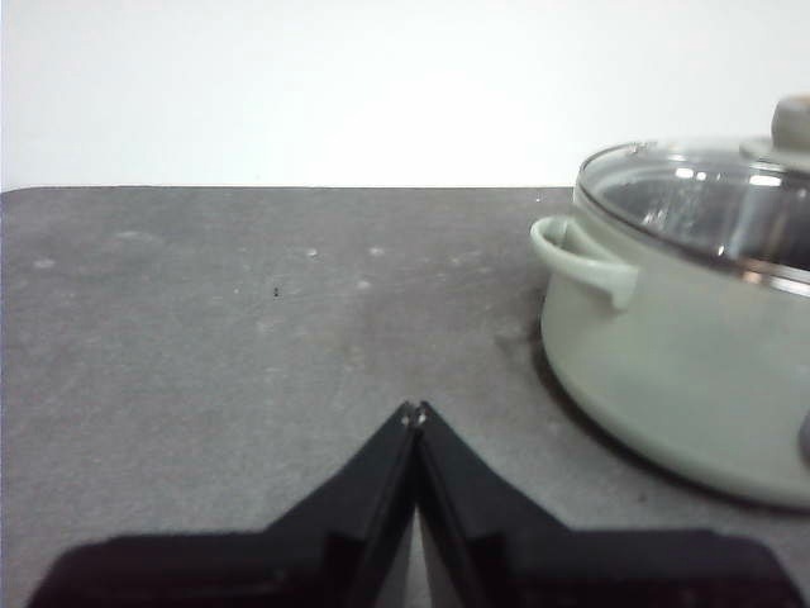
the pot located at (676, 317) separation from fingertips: 0.201 meters
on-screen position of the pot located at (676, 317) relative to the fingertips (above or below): above
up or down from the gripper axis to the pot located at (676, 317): down
